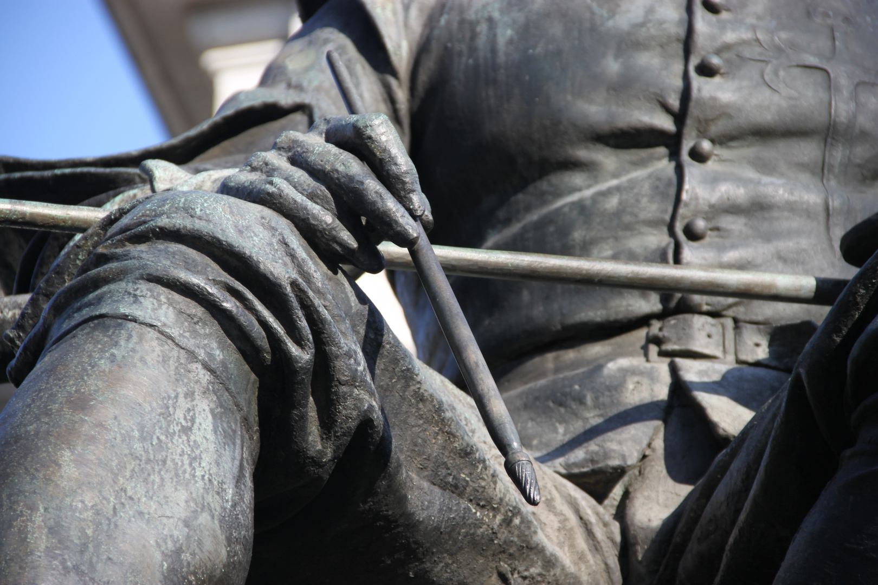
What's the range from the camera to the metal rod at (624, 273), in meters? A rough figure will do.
Around 1.71m.
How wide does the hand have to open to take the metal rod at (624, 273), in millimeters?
Around 26mm.
